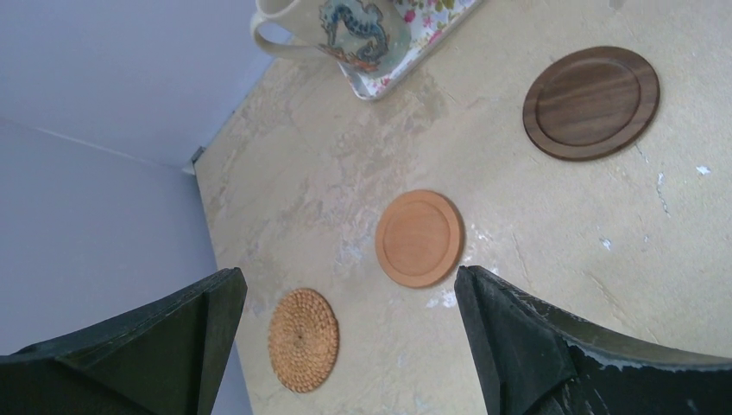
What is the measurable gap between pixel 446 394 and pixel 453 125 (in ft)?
0.77

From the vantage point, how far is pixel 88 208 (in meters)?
0.50

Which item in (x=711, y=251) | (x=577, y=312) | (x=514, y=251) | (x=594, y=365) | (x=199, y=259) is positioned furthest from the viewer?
(x=199, y=259)

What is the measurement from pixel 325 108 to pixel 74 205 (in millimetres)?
361

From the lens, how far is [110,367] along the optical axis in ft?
0.24

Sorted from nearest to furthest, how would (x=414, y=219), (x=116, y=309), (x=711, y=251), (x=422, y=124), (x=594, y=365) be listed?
(x=594, y=365), (x=711, y=251), (x=414, y=219), (x=422, y=124), (x=116, y=309)

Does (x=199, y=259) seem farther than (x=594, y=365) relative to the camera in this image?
Yes

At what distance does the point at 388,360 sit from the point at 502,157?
0.678 ft

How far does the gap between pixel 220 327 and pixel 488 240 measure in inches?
9.25

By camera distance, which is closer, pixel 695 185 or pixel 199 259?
pixel 695 185

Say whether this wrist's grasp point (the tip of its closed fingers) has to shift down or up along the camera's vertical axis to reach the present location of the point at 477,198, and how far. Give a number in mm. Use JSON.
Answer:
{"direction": "up", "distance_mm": 36}

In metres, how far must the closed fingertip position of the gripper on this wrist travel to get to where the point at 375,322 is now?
0.22

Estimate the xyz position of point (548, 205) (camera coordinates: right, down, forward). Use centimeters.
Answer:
(13.6, -0.5, 28.4)

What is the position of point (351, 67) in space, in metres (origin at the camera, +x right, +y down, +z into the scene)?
(-0.021, -0.156, 0.401)

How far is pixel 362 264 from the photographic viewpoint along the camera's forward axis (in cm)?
38.0

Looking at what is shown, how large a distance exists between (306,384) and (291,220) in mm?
188

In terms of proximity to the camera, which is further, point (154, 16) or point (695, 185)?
point (154, 16)

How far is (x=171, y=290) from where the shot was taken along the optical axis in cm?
50.8

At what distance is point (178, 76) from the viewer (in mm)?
559

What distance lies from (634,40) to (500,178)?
0.14 meters

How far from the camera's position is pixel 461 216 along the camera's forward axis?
325 mm

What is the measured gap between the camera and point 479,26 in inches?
13.89

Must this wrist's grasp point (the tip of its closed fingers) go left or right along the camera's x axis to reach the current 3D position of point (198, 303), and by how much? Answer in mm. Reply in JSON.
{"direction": "left", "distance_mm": 43}

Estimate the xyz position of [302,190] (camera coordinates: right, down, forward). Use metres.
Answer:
(-0.085, -0.025, 0.460)

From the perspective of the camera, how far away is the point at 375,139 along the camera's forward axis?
40.5 cm

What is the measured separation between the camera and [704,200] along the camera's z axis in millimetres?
229

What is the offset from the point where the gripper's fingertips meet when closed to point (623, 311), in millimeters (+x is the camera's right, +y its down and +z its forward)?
(174, 41, 94)
